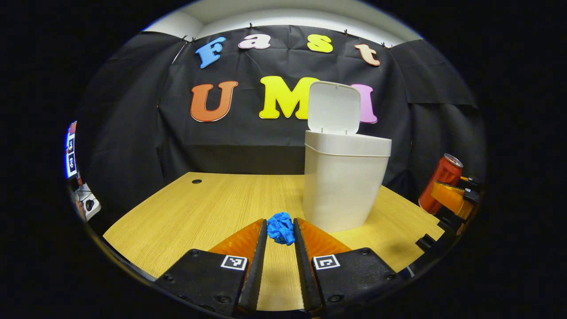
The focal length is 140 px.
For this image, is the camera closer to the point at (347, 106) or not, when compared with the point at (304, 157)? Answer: Yes
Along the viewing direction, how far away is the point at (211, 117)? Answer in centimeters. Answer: 65.7 centimetres
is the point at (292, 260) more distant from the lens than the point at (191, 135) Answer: No
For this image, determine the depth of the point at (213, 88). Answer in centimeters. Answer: 62.9 centimetres
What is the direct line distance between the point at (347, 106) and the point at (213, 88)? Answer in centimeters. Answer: 69.8 centimetres
